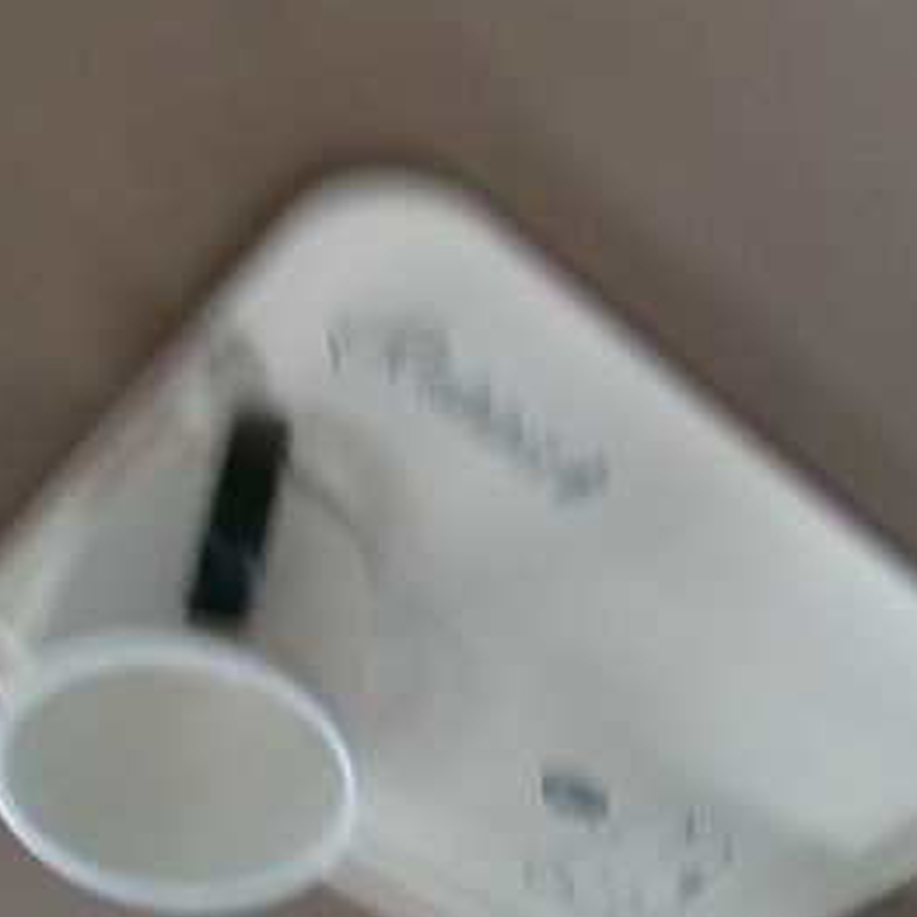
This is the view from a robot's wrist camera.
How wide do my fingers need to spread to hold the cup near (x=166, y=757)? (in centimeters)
8.2
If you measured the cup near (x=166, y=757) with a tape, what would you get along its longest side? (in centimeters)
12.4
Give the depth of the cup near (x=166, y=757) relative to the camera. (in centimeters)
37.9
